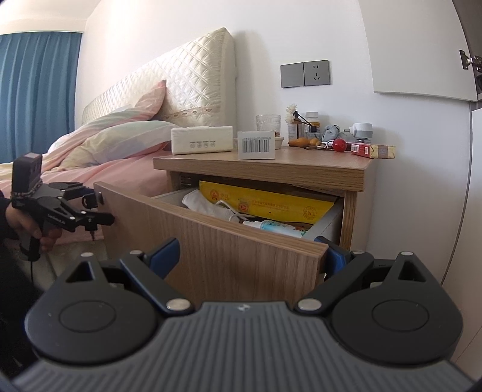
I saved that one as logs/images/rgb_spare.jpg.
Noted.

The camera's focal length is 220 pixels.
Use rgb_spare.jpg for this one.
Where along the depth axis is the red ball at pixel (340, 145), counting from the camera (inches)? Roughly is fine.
17 in
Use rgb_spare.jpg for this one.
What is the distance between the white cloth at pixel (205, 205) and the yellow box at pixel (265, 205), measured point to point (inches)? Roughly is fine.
5 in
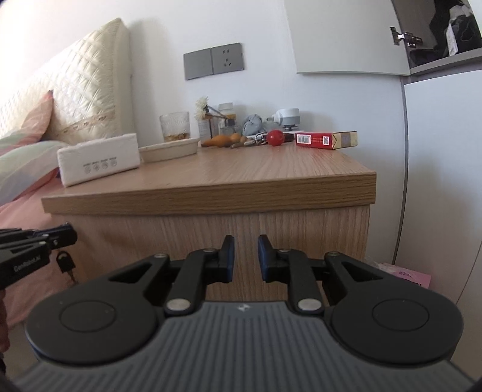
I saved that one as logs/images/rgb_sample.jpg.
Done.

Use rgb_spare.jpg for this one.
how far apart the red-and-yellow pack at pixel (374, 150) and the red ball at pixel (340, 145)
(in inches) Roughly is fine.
5 in
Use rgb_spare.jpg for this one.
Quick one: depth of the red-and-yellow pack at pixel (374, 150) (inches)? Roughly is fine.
12 in
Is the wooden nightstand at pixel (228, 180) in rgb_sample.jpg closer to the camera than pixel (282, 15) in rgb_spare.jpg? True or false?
true
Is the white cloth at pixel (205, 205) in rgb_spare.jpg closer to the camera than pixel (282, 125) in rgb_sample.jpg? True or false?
true
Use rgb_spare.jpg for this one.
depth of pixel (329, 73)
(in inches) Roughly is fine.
24 in
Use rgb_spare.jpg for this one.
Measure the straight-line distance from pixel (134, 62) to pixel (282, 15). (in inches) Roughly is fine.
43 in
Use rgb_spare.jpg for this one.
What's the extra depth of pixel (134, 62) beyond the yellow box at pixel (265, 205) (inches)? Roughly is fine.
33 in
